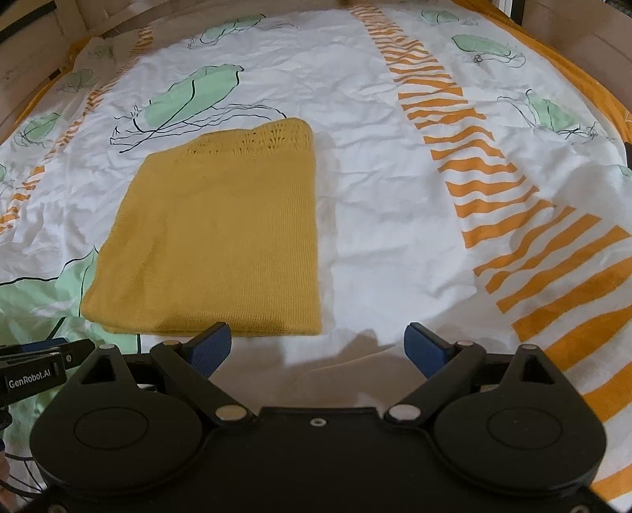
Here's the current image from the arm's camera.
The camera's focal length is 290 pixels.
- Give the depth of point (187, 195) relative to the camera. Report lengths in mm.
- 248mm
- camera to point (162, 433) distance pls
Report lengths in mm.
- 45mm
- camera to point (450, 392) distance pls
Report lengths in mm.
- 63mm
